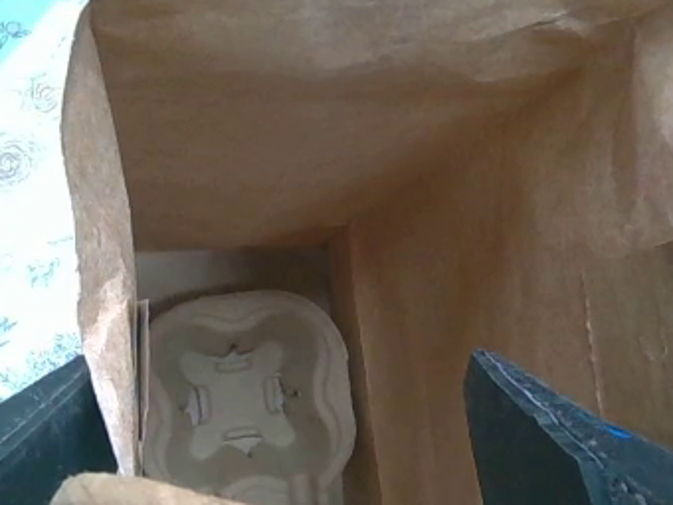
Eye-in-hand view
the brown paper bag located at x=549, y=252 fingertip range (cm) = 7.4
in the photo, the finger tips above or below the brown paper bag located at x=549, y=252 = below
